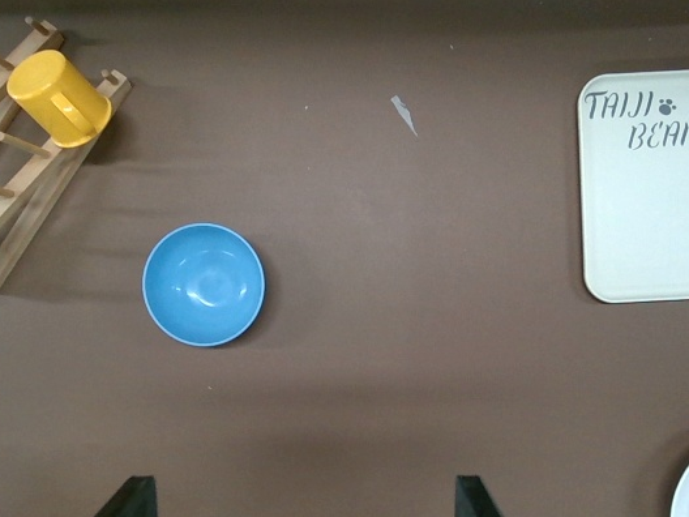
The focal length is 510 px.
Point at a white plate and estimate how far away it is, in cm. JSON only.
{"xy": [664, 136], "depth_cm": 57.9}
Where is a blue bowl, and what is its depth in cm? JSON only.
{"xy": [202, 283], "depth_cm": 58.7}
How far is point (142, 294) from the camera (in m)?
0.598
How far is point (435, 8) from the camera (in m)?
0.583
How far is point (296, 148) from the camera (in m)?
0.591
